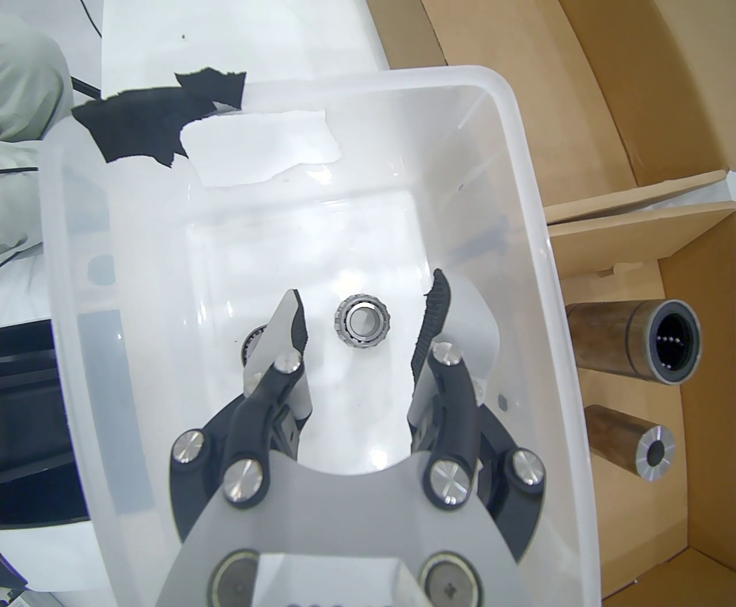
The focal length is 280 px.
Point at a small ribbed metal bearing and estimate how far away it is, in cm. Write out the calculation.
Position in the image: (361, 321)
Edge pixels: (334, 321), (389, 321)
Size in pixels = 389 − 334 = 55 px
Actual size ≈ 3.7 cm
Distance = focal length × actual size / size in pixels = 280 × 3.7 / 55 = 18.8 cm
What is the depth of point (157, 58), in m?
0.198
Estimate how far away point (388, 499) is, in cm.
5.5
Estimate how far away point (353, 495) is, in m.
0.056
